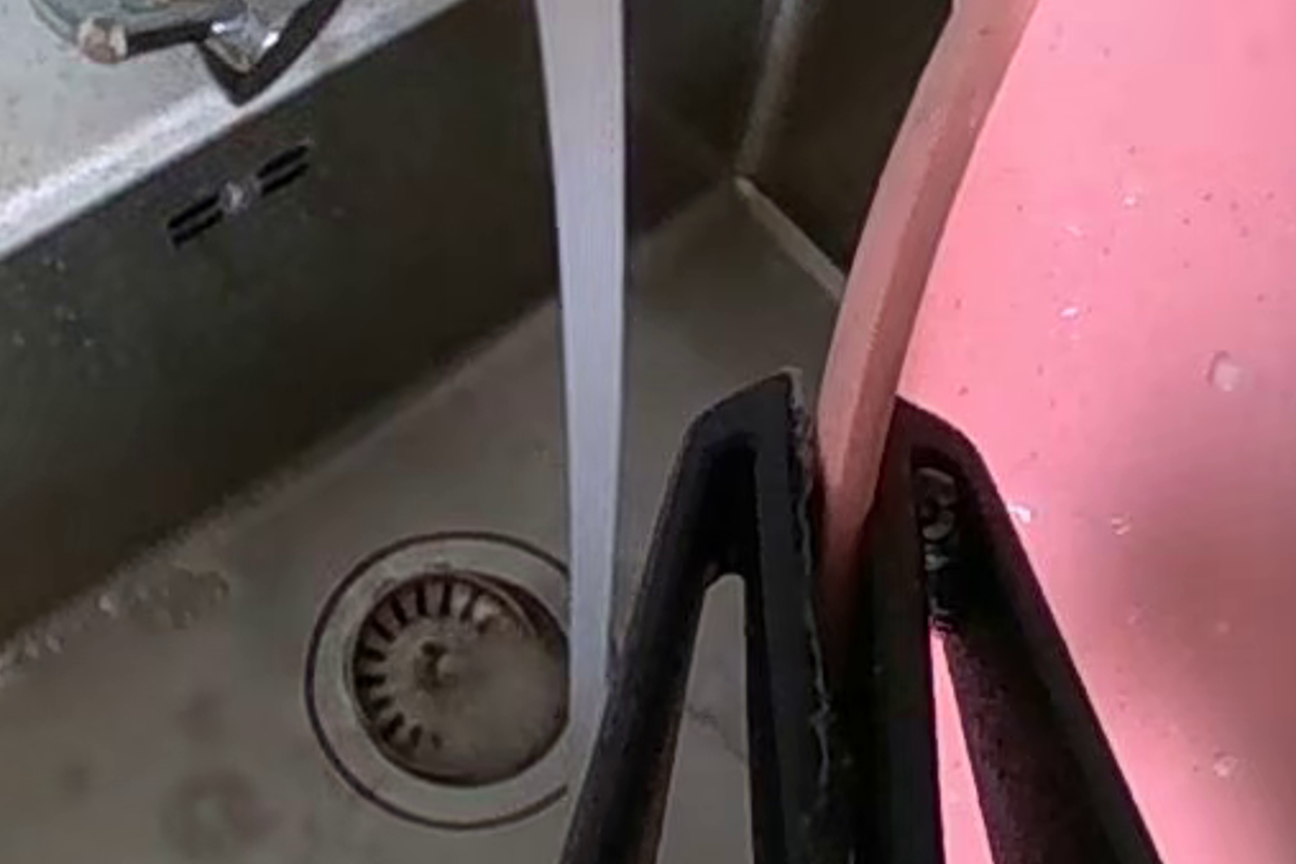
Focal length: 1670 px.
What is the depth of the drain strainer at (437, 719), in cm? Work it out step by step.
Actual size ~ 11.3 cm
Edges: (437, 535), (437, 824)
Apparent size = 824 - 535 = 289 px
Depth = focal length * actual size / apparent size = 1670 * 11.3 / 289 = 65.3 cm
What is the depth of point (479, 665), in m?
0.641
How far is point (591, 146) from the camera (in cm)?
27.3
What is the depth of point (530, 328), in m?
0.697
